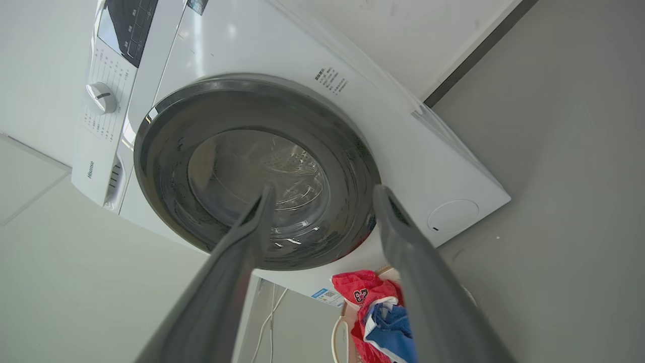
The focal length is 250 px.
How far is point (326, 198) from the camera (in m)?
0.543
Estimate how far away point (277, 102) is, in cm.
36.7
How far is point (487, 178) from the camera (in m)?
0.501
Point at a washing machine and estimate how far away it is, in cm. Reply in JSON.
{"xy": [229, 107], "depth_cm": 38.7}
